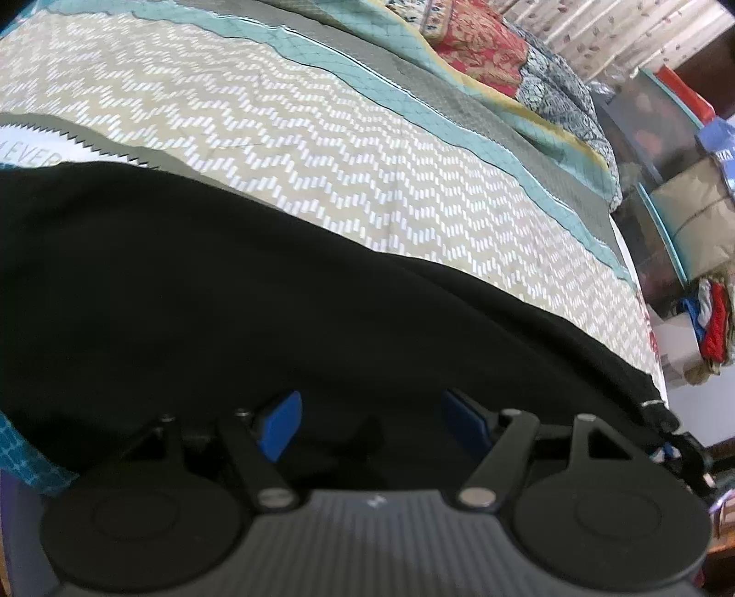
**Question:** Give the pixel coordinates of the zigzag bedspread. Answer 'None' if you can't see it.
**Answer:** (322, 152)

